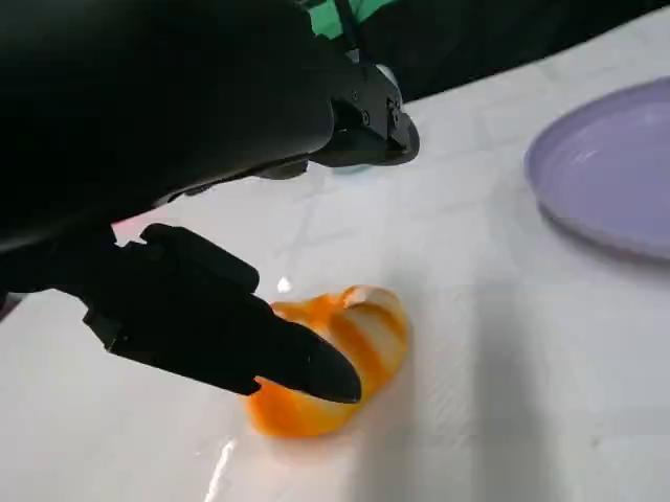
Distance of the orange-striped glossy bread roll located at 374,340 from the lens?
214 millimetres
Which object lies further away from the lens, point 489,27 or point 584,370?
Point 489,27
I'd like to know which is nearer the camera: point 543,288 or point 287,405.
Point 287,405
